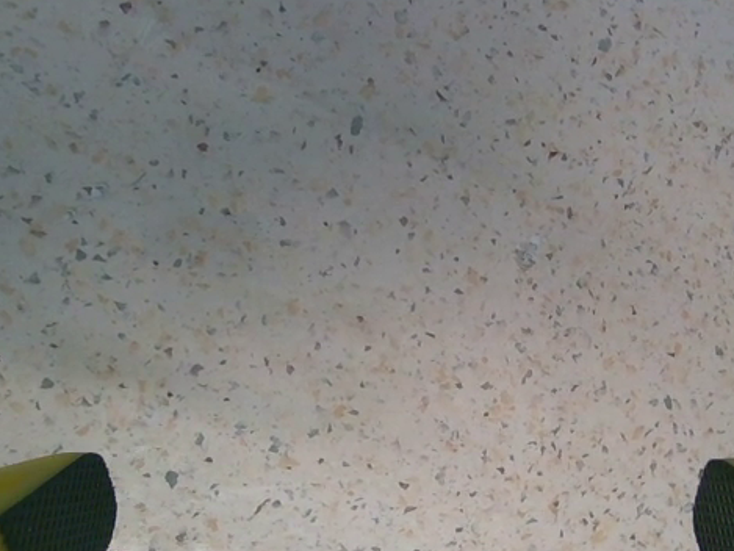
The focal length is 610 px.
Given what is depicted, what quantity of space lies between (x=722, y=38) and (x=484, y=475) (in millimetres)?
164

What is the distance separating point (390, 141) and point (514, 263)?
5.2 cm

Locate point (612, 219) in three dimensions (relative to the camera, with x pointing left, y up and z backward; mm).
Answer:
(-78, 18, -190)

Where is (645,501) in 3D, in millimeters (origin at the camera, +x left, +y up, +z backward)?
(-92, -75, -198)

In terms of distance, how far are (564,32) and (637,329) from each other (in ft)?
0.318

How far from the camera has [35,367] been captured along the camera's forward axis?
0.151 m

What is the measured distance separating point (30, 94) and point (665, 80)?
0.606ft

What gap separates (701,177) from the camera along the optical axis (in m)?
0.198

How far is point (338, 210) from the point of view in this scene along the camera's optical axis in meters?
0.168

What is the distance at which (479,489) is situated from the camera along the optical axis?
183 millimetres

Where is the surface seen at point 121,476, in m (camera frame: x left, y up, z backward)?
(0.062, -0.051, -0.157)

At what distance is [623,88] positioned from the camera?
0.188m

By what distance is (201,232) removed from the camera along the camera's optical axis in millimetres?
159

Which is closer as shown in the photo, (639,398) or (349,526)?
(349,526)

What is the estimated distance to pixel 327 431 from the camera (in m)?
0.170

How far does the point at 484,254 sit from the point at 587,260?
36 mm

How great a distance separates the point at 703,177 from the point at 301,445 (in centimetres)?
15.6

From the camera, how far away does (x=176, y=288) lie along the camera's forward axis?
0.158 m

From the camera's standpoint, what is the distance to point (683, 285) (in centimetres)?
19.8

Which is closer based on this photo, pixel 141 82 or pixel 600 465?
pixel 141 82

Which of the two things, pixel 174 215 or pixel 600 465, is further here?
pixel 600 465
